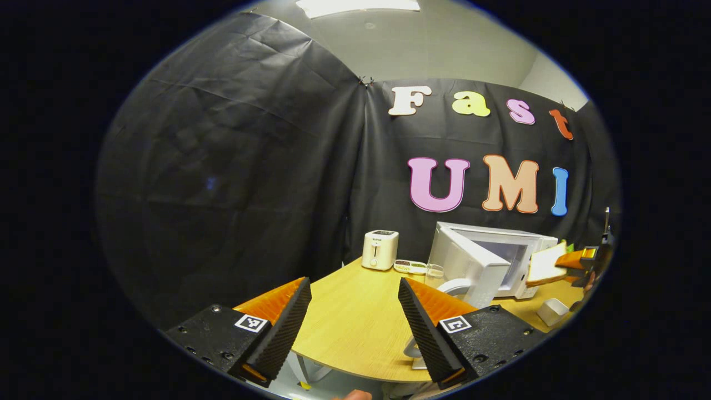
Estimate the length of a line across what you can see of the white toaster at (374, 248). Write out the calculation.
Actual span ≈ 13.2 cm
Edge pixels: (363, 247), (396, 251)
Span in pixels = √((396 - 363)² + (251 - 247)²) = 33 px
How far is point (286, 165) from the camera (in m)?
0.58
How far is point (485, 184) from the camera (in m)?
0.67
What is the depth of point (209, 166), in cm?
34.5
